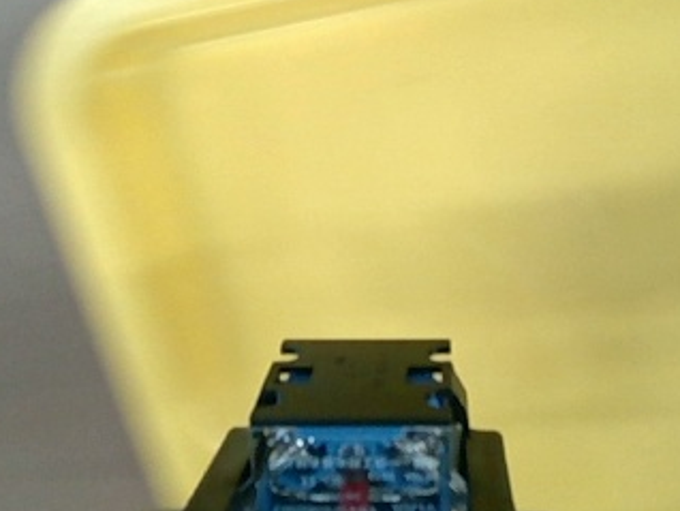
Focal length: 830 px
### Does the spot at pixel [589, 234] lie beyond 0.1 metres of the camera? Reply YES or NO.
YES

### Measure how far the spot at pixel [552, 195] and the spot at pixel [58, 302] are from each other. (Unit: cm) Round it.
Around 17 centimetres

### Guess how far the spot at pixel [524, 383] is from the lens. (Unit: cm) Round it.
Around 28 centimetres

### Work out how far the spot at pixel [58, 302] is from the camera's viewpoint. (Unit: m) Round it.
Around 0.29 metres

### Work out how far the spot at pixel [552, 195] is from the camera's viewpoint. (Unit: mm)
Around 251 millimetres

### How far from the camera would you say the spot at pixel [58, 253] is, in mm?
Around 284 millimetres

